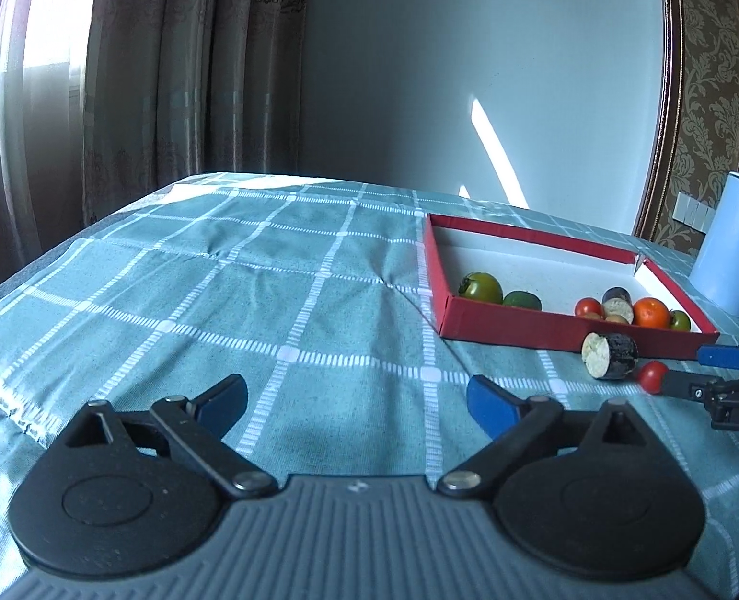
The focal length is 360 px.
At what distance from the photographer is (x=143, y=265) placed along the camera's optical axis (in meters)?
0.281

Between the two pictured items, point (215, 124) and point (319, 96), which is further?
point (319, 96)

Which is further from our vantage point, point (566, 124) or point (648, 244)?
point (566, 124)

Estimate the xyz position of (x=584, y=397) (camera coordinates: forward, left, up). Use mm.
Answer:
(204, -146, -66)

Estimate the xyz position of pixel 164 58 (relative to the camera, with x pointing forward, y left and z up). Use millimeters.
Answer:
(577, 465, 554)

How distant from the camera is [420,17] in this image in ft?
2.906

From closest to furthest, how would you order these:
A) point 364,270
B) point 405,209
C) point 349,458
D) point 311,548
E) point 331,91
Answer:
point 311,548, point 349,458, point 364,270, point 405,209, point 331,91

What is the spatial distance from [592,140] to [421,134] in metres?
0.568

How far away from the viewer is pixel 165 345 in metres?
0.201

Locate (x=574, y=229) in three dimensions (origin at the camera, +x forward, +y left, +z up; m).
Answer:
(0.565, -0.375, 0.126)

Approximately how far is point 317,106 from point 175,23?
657 millimetres

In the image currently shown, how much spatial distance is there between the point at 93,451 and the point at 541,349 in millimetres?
269

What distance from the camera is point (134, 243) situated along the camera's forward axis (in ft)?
1.039

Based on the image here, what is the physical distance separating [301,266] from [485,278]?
15.9cm

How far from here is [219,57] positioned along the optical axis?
2.409 ft

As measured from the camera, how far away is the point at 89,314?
0.690 feet

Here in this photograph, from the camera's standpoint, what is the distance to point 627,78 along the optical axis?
0.728m

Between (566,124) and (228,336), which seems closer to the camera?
(228,336)

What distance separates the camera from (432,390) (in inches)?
8.02

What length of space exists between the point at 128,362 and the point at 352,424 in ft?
0.462

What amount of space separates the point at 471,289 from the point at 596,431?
0.193m

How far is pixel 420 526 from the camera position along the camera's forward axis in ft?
0.164

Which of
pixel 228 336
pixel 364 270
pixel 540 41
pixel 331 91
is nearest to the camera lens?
pixel 228 336
